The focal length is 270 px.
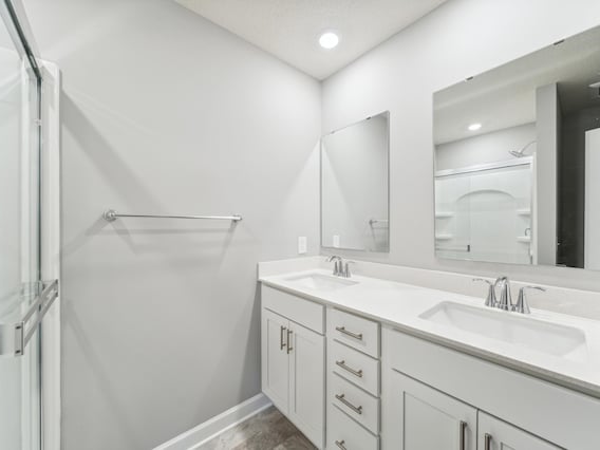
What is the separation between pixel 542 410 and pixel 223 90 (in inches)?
80.5

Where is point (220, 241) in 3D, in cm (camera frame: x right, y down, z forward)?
(-49, 10, 171)

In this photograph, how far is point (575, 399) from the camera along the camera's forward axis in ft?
2.12

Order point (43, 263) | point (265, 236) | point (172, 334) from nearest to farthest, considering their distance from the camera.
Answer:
point (43, 263), point (172, 334), point (265, 236)

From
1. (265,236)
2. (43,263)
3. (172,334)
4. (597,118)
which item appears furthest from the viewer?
(265,236)

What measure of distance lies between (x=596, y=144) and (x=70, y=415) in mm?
2502

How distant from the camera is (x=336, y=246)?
2140mm

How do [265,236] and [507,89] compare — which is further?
[265,236]

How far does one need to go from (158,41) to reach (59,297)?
136 centimetres

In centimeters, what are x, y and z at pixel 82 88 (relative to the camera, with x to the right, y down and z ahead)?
(-100, -63, 131)

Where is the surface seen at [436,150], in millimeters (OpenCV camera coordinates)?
(782, -423, 1510)

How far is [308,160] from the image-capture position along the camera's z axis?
2206 mm

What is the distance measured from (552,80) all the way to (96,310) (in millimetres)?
2311

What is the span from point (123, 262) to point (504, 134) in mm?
1970

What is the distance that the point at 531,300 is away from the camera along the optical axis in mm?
1155

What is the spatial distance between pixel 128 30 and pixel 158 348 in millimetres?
1644

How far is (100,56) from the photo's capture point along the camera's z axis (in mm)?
1346

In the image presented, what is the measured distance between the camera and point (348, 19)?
1601 millimetres

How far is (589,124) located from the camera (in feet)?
3.41

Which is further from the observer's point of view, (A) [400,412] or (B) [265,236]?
(B) [265,236]

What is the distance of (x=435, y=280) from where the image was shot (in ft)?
4.91

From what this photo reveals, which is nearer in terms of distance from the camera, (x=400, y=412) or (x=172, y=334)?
(x=400, y=412)

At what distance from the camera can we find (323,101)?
2.28 m
